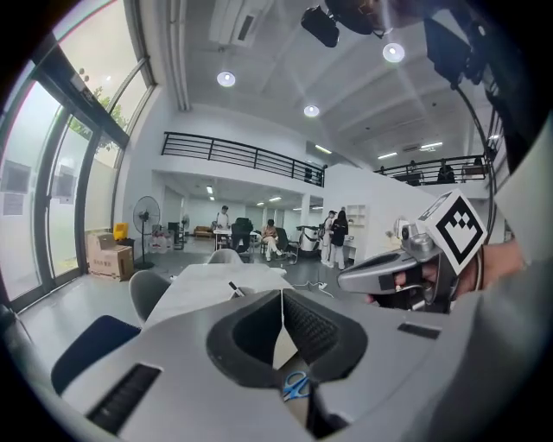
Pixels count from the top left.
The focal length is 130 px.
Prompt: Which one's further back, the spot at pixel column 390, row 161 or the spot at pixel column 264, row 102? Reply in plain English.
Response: Ranking the spot at pixel column 390, row 161 and the spot at pixel column 264, row 102 by depth, the farther comes out as the spot at pixel column 390, row 161.

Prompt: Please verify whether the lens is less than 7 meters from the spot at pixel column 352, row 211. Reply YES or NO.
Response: YES

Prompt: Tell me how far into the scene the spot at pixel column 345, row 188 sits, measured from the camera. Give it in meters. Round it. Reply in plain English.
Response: The distance from the camera to the spot at pixel column 345, row 188 comes out to 4.0 meters.

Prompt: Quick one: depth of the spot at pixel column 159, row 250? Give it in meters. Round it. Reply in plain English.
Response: The distance from the camera to the spot at pixel column 159, row 250 is 2.8 meters.

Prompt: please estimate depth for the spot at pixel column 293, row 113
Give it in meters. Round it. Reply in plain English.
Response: Looking through the camera, the spot at pixel column 293, row 113 is about 4.3 meters away.

